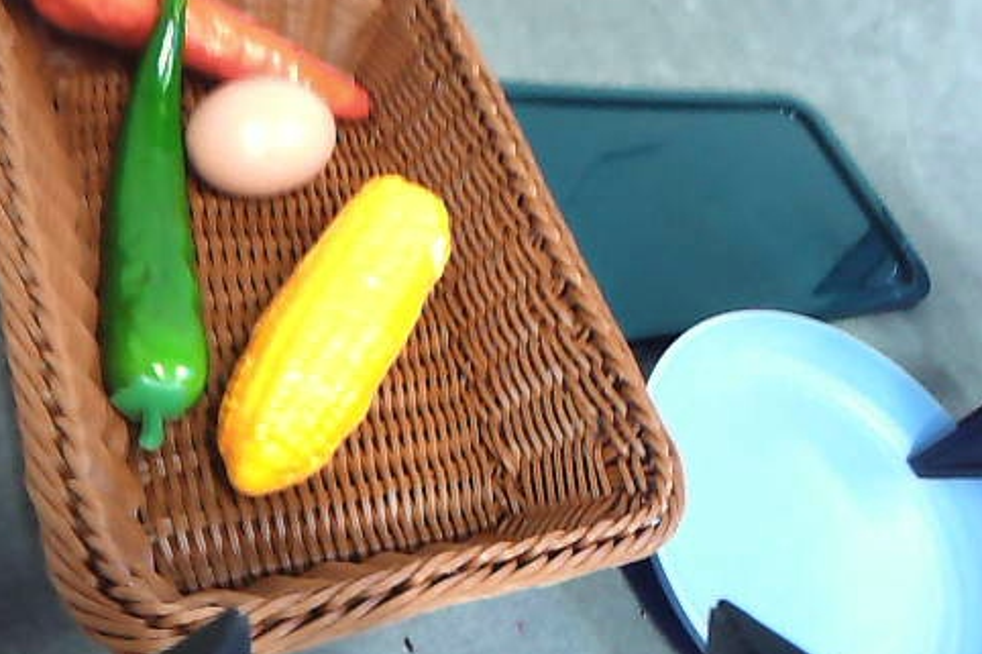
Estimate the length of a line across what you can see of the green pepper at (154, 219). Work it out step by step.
Real size ≈ 2.8 cm
Edge pixels: (106, 222), (191, 218)
Size in the image = √((191 − 106)² + (222 − 218)²) = 85 px
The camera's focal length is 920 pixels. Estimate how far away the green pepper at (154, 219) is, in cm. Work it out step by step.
Distance from the camera = focal length × real size / size in the image = 920 × 2.8 / 85 = 30.3 cm
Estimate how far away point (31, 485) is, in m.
0.232
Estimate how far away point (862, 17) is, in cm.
73.0
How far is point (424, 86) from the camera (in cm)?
40.8
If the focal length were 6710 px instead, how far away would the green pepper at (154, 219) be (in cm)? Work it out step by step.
Distance from the camera = focal length × real size / size in the image = 6710 × 2.8 / 85 = 221.0 cm
